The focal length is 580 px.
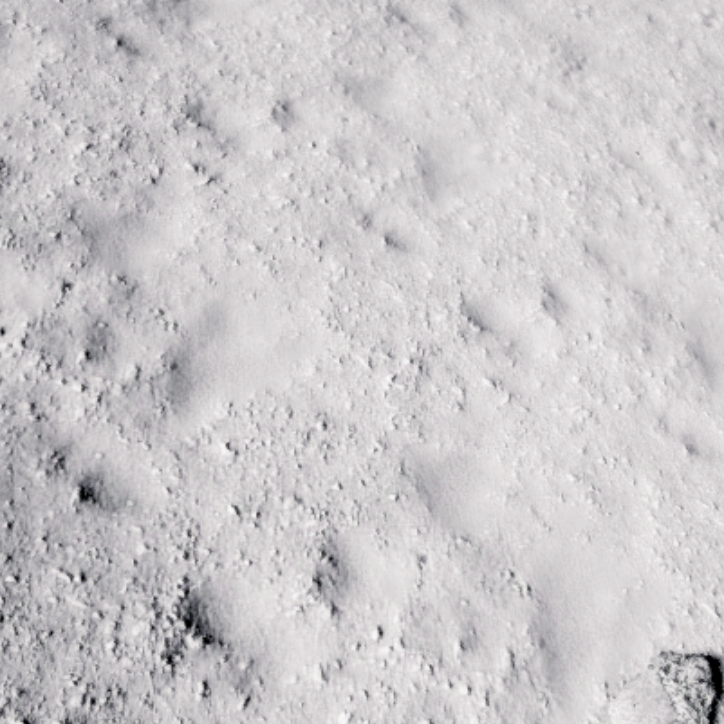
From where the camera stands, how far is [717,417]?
6311 mm

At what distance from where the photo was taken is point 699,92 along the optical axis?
9.93 meters

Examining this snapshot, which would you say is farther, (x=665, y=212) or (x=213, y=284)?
(x=665, y=212)

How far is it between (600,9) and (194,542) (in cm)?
1161

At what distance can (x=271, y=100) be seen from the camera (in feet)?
26.0

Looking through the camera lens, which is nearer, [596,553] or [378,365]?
[596,553]

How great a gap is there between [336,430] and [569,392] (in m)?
2.66

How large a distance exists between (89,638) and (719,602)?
5519 mm

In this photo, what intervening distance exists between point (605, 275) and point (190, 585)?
19.7 feet

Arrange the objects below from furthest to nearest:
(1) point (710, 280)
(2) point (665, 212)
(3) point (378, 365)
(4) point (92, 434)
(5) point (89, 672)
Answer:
(2) point (665, 212)
(1) point (710, 280)
(3) point (378, 365)
(4) point (92, 434)
(5) point (89, 672)

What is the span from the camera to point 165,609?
14.8 feet

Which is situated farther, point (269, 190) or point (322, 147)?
point (322, 147)

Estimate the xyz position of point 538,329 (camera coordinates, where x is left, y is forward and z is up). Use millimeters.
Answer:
(-2118, 6654, 364)

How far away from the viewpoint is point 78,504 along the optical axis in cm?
482

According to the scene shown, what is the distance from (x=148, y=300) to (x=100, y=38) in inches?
154

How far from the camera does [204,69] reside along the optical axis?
8.00 meters

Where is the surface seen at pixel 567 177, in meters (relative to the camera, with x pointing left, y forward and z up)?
(-2.99, 8.20, 2.61)

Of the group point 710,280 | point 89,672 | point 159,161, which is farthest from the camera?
point 710,280

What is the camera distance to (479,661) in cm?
459

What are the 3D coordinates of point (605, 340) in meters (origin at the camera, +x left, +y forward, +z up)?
(-2.97, 6.71, 0.25)

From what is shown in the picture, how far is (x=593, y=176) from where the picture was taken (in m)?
8.31

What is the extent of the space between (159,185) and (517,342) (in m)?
4.33

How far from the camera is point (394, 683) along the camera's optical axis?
4435mm
